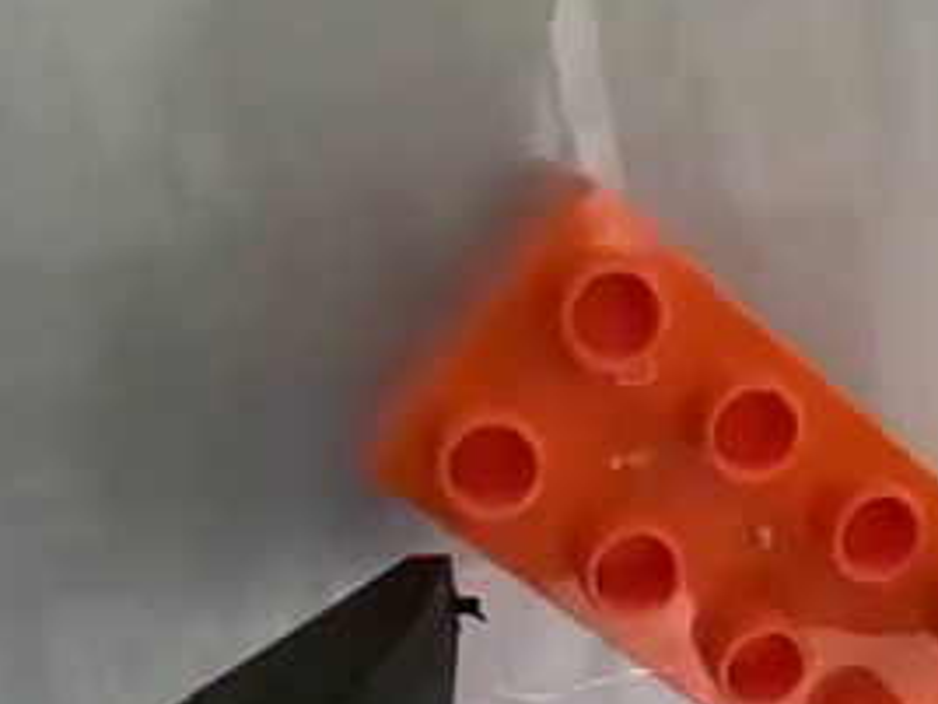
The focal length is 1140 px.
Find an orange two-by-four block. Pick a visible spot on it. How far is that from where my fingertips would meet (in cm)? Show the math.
Where the fingertips would meet: pixel (703, 616), depth ≈ 10.9 cm
Orange two-by-four block: pixel (698, 530), depth ≈ 9.9 cm
Ahead = object depth − fingertip depth = 9.9 − 10.9 = -1.0 cm
Right of the fingertips ≈ -0.1 cm
Down from the fingertips ≈ -0.9 cm
Total distance = √(ahead² + right² + down²) = √((-1.0)² + (-0.1)² + (-0.9)²) = 1.3 cm
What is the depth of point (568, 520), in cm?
9.7
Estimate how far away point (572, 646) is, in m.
0.120
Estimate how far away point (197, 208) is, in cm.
10.1
